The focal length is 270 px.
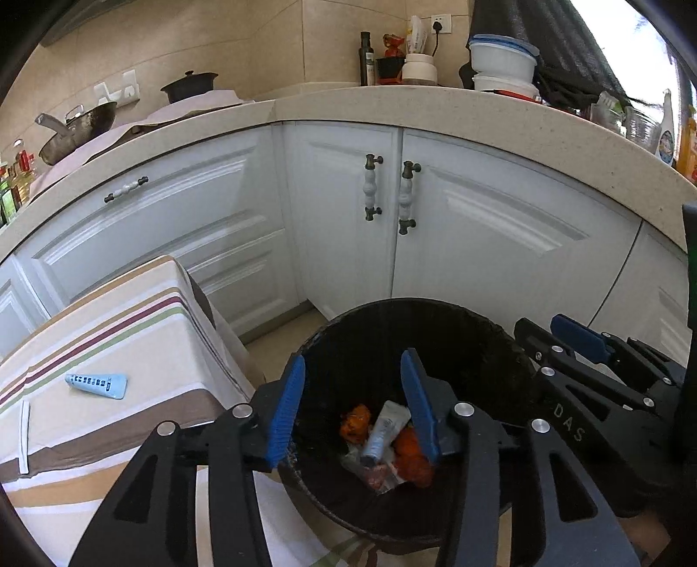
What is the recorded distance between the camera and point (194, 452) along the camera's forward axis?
6.2 centimetres

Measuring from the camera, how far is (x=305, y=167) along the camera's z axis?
1.905ft

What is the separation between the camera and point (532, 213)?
0.246m

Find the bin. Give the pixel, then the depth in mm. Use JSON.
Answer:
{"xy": [490, 327], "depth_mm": 286}

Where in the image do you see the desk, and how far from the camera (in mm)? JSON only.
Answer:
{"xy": [144, 349], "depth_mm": 181}

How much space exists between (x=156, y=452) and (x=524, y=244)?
0.361 meters

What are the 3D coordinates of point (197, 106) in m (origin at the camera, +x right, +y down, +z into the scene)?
(-0.391, -0.471, 0.466)

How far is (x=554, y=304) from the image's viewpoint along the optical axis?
0.263 meters

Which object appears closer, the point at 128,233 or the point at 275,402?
the point at 275,402

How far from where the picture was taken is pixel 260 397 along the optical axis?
9.0 centimetres

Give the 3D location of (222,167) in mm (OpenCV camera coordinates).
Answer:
(-317, -305, 544)

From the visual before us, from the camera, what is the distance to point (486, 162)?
26.2 centimetres

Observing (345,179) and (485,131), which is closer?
(485,131)

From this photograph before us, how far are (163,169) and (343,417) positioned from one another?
62.4cm

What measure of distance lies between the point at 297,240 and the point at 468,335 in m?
0.620

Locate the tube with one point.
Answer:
(97, 385)

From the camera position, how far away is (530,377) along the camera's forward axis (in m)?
0.235

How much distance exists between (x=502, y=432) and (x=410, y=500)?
27.5 centimetres

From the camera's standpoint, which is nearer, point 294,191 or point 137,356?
point 137,356

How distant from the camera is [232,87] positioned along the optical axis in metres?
0.792
